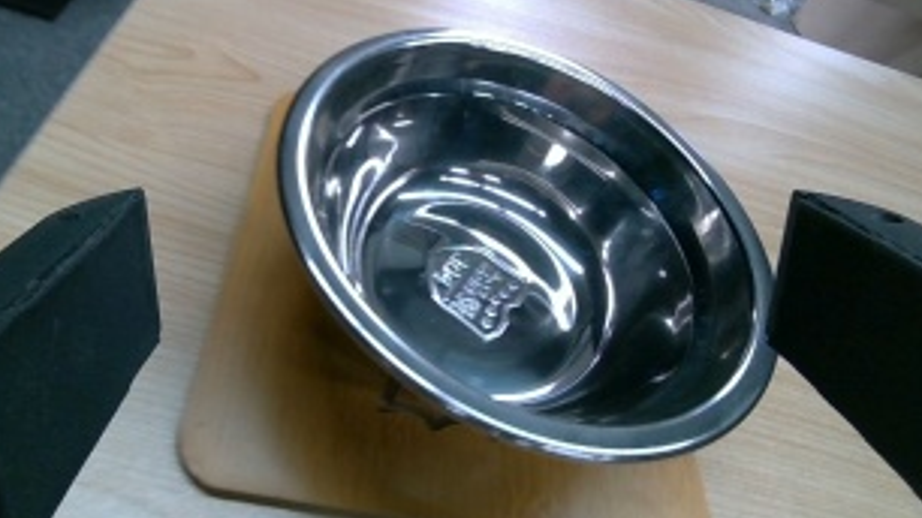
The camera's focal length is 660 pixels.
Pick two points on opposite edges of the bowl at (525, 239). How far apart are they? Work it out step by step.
Actual span ~ 12.8 cm
Edge pixels: (302, 90), (753, 402)
Span in the image = sqrt((753 - 302)**2 + (402 - 90)**2) = 548 px
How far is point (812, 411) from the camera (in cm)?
21.6
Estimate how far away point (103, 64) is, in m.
0.23
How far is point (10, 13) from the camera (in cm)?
116.5
